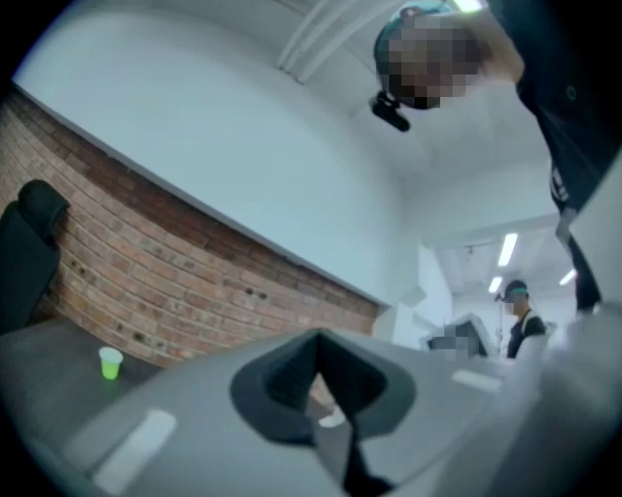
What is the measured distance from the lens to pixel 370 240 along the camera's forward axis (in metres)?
1.053

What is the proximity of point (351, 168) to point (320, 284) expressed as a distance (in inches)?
34.54

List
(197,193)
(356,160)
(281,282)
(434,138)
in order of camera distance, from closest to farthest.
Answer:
(197,193) → (281,282) → (356,160) → (434,138)

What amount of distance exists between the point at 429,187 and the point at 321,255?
1.681m

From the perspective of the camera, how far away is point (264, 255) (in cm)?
71.1

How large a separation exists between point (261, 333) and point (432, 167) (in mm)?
2430

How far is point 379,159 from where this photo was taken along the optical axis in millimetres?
1475

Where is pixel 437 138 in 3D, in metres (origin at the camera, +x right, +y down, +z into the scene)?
(1.465, -1.307, 1.262)

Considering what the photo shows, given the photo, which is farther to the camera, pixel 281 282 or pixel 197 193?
pixel 281 282

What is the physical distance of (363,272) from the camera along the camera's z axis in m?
0.943

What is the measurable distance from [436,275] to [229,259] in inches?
127.32

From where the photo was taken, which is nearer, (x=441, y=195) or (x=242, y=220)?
(x=242, y=220)

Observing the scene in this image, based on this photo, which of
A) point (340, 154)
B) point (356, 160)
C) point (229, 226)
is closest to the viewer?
point (229, 226)

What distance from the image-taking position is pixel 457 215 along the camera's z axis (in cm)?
109.3

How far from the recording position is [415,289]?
3.565 feet

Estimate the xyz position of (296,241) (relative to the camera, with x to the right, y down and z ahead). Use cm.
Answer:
(-6.4, -3.2, 68.2)

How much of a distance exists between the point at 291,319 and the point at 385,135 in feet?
6.438

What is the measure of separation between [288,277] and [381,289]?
0.714 m

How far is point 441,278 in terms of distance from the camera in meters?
2.716

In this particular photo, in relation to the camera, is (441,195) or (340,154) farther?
(441,195)

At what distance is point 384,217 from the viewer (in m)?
1.264

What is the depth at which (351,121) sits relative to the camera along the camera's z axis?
4.192ft

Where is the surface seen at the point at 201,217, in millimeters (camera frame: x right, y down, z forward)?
(-457, -130, 567)
